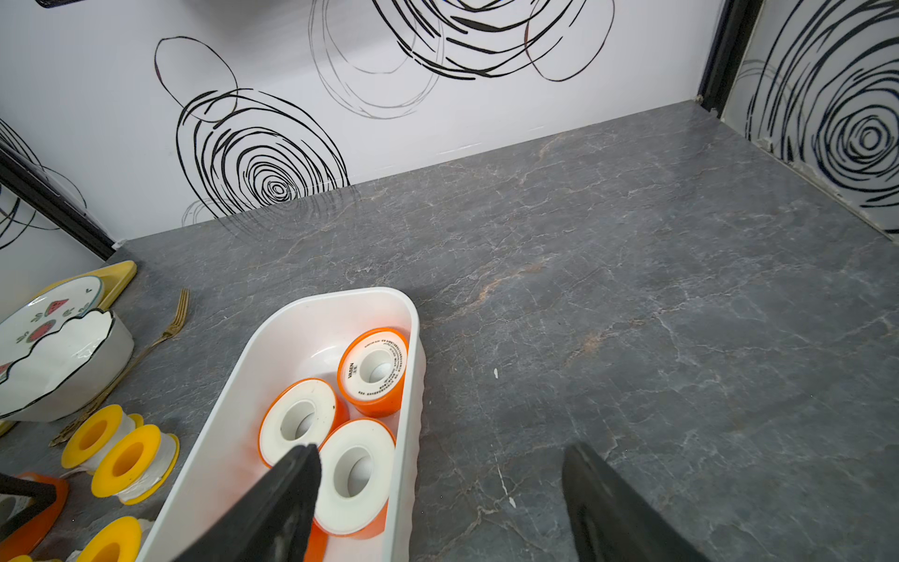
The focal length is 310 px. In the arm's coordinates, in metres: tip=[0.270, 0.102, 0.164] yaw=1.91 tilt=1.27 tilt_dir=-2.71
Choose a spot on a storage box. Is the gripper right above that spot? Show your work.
Storage box: at (272, 350)
Going straight down, the gripper lands at: (511, 544)
Gap right in the picture ≈ -0.198 m
Gap up in the picture ≈ 0.136 m
Picture right, in the arm's axes = (cos(yaw), sin(yaw)) = (cos(1.91), sin(1.91)) = (-0.333, 0.943)
Picture up, in the arm's axes = (-sin(yaw), cos(yaw)) = (-0.943, -0.333)
Move = gap right × picture right + gap up × picture up = -0.198 × (-0.333, 0.943) + 0.136 × (-0.943, -0.333) = (-0.062, -0.232) m
New position = tip + move = (0.270, 0.102) + (-0.062, -0.232) = (0.208, -0.130) m
Distance to move = √((-0.062)² + (-0.232)²) = 0.240 m
Lined up (within 0.02 m)? 0.240 ≥ 0.02, so no
